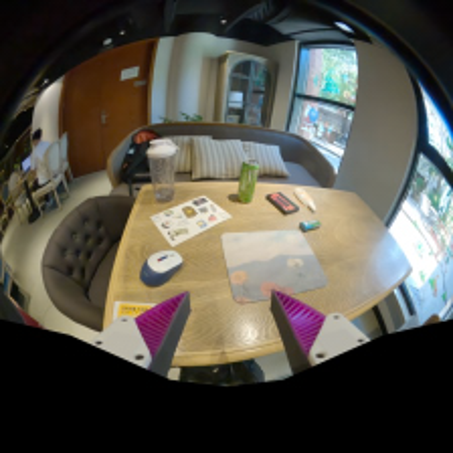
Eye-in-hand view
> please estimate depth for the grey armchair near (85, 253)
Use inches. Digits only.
23.5
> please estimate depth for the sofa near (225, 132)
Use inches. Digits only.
58.3
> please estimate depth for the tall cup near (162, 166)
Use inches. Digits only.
19.9
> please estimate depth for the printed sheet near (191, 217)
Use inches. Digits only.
21.4
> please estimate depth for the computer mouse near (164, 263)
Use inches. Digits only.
14.4
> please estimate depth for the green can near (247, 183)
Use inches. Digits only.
22.9
